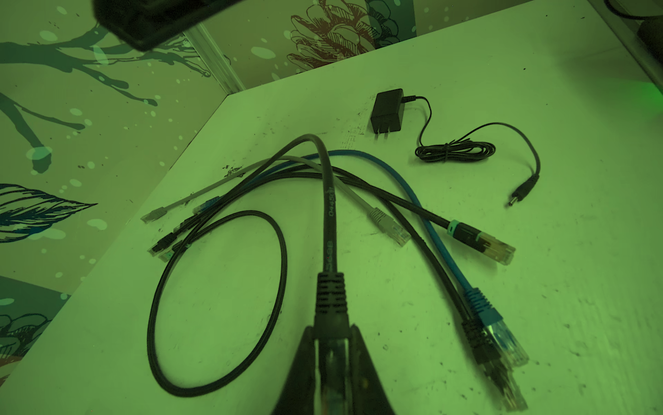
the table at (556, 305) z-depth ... 14.7 cm
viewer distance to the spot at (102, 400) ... 23.7 cm
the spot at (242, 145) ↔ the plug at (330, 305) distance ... 41.8 cm
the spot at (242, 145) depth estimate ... 44.2 cm
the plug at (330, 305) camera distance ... 8.4 cm
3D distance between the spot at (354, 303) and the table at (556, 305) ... 13.4 cm
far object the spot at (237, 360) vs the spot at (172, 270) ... the spot at (172, 270)
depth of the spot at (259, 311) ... 22.6 cm
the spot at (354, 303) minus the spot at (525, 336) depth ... 5.1 cm
